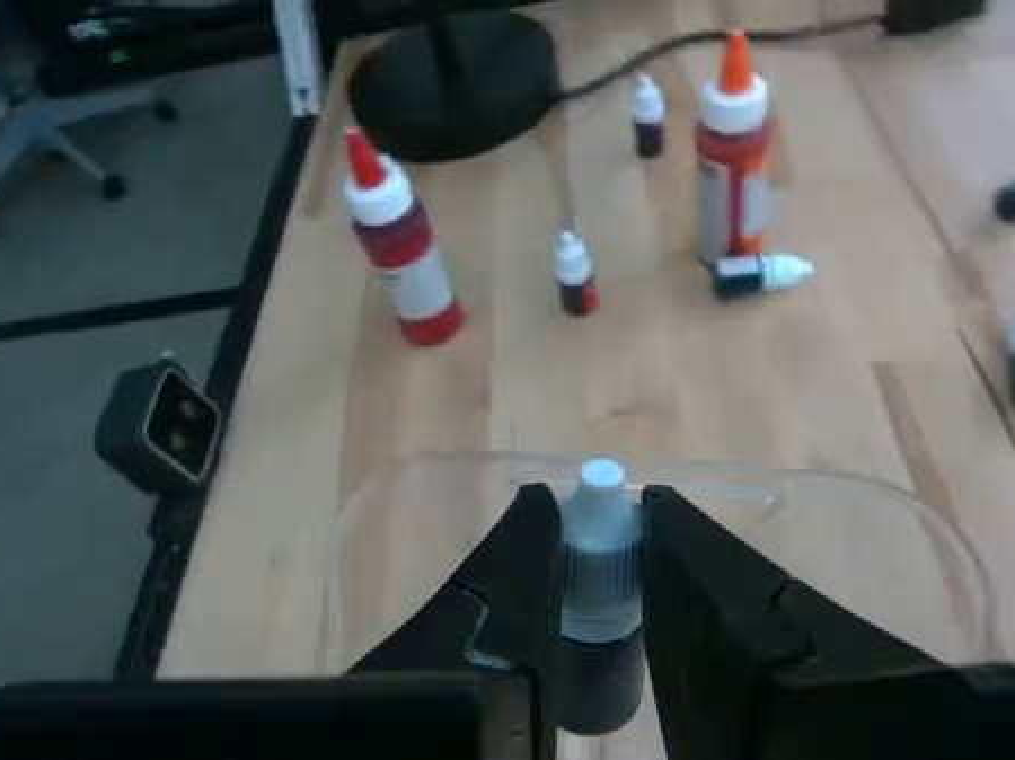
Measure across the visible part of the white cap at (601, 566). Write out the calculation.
True span ≈ 2.5 cm
Endpoints: (601, 461), (601, 641)
Span in the image = 641 − 461 = 180 px
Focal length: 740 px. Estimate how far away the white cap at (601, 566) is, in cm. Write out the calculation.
Depth = focal length × true span / span in the image = 740 × 2.5 / 180 = 10.3 cm
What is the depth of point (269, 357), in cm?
40.8
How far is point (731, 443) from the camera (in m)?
0.324
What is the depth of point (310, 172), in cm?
50.8
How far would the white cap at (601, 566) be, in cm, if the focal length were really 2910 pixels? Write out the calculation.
Depth = focal length × true span / span in the image = 2910 × 2.5 / 180 = 40.4 cm
